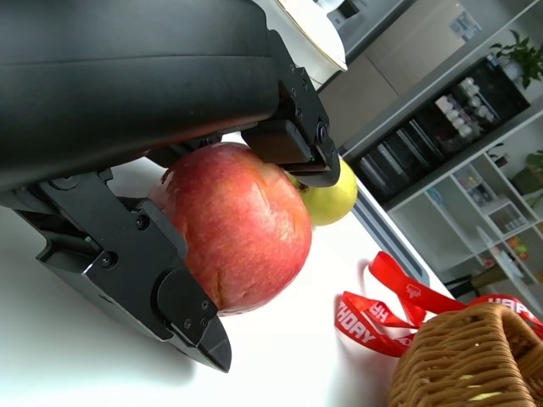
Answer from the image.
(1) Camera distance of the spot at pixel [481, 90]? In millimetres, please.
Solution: 3033
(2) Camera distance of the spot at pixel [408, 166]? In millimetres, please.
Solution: 3382
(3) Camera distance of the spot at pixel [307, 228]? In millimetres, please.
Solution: 149
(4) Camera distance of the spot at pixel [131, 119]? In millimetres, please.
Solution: 66
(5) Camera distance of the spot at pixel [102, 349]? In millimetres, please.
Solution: 123
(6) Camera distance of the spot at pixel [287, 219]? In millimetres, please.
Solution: 138
